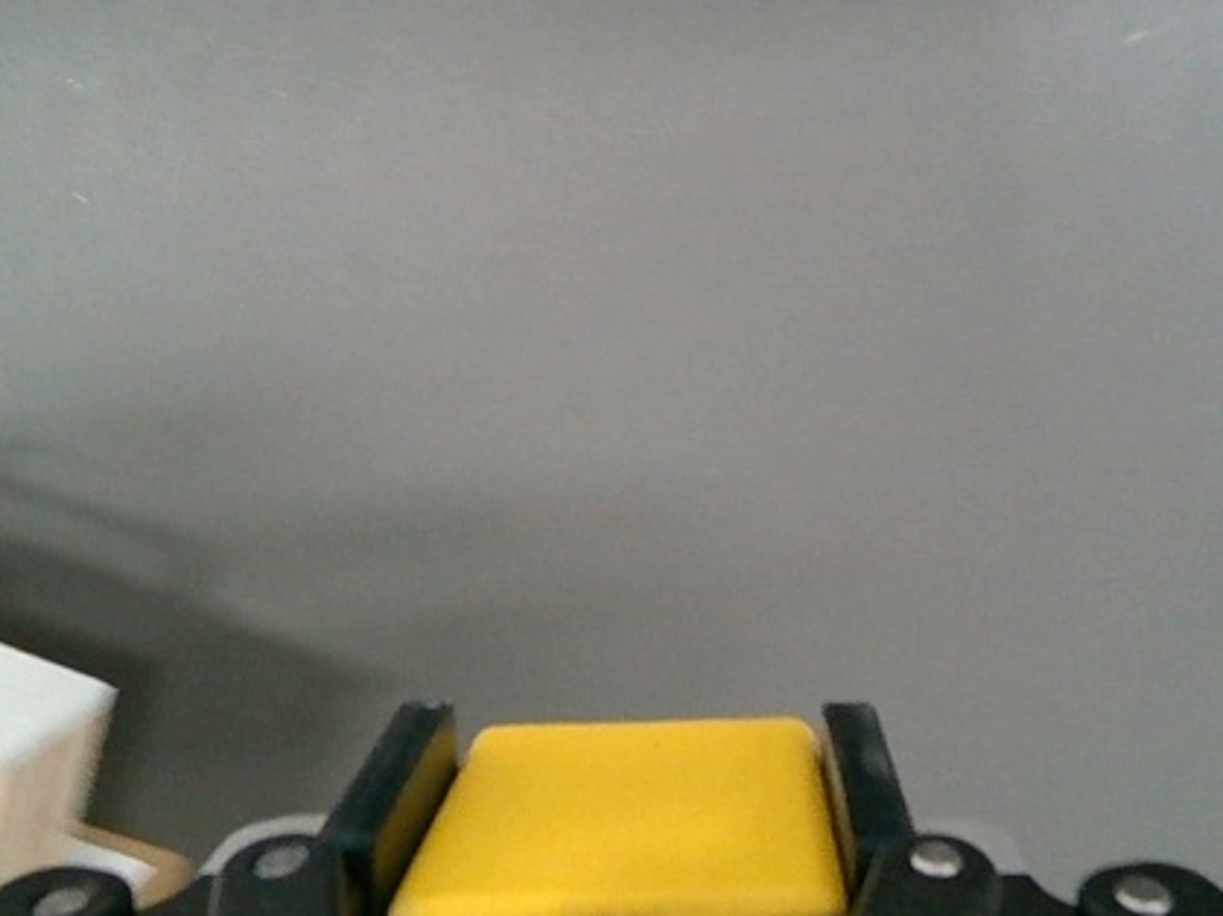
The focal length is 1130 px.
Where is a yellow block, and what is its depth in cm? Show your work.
Location: (617, 905)
Edge pixels: (398, 897), (845, 897)
Size in the image = 845 - 398 = 447 px
Actual size ~ 4.8 cm
Depth = focal length * actual size / size in the image = 1130 * 4.8 / 447 = 12.1 cm
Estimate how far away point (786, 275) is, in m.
0.535
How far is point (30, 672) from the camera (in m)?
0.499
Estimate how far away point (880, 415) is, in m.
0.543
